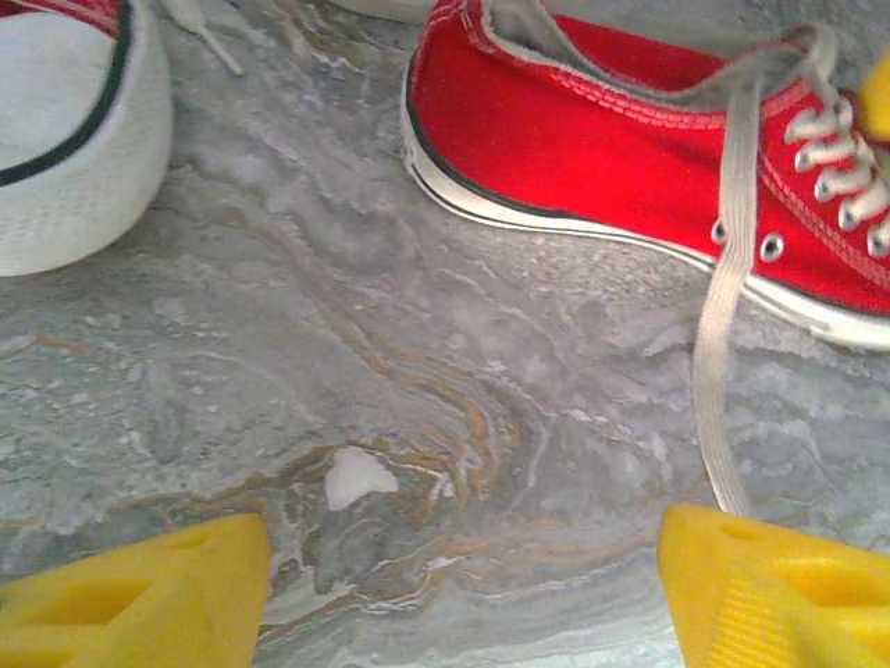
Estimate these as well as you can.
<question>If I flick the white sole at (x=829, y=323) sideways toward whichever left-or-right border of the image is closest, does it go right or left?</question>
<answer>Right</answer>
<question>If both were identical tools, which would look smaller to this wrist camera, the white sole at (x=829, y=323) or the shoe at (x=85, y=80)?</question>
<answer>The white sole</answer>
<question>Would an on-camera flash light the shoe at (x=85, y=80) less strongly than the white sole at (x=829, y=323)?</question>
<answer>No</answer>
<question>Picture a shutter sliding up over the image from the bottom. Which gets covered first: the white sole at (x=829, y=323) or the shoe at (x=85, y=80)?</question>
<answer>The white sole</answer>
